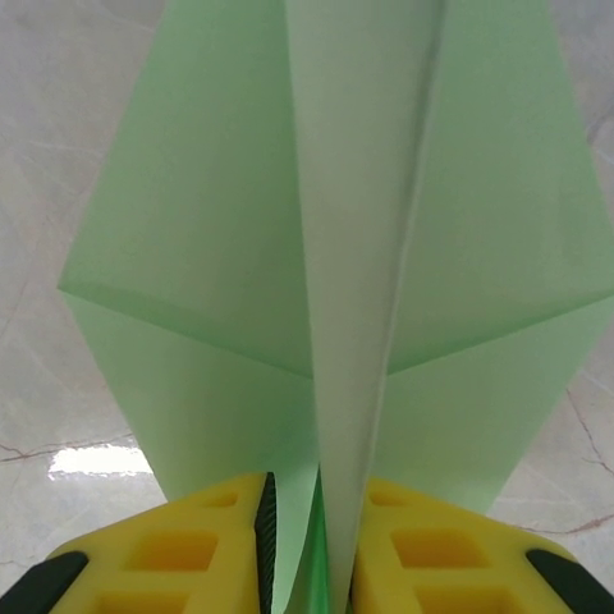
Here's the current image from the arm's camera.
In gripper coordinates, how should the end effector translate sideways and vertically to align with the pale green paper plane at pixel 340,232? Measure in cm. To center the pale green paper plane at pixel 340,232 on the tool axis, the gripper moves 0.7 cm to the right and 4.3 cm up.
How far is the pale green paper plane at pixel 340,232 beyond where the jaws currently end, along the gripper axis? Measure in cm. The pale green paper plane at pixel 340,232: 2.6 cm.
